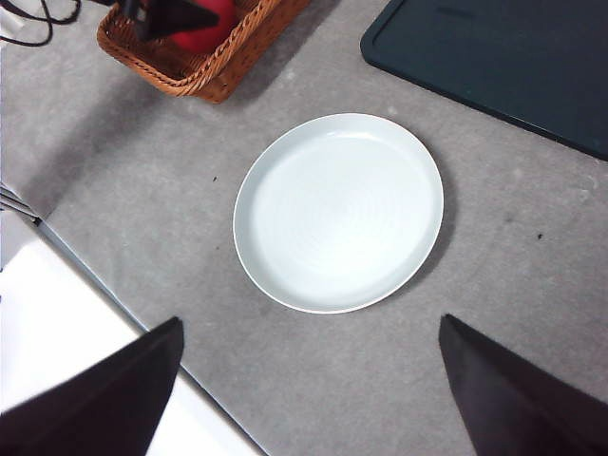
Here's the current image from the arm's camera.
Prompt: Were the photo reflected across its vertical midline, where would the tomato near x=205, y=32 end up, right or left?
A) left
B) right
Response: B) right

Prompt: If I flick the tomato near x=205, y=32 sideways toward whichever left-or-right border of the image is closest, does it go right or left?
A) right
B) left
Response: B) left

